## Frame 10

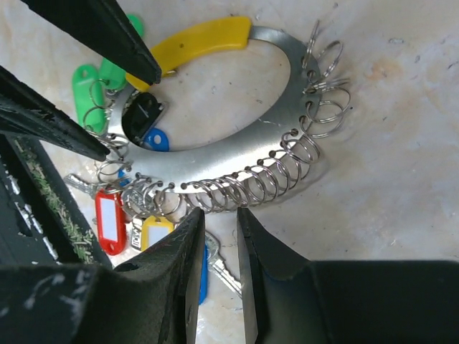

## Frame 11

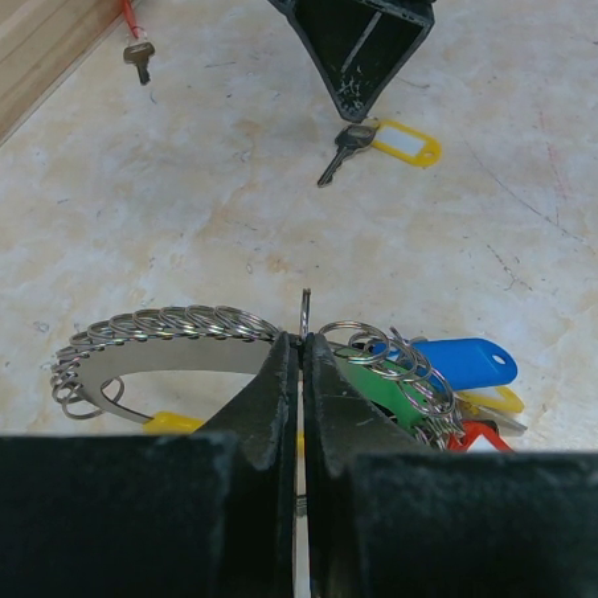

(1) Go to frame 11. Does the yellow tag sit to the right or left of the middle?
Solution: Right.
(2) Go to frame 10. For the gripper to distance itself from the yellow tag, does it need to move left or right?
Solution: Right.
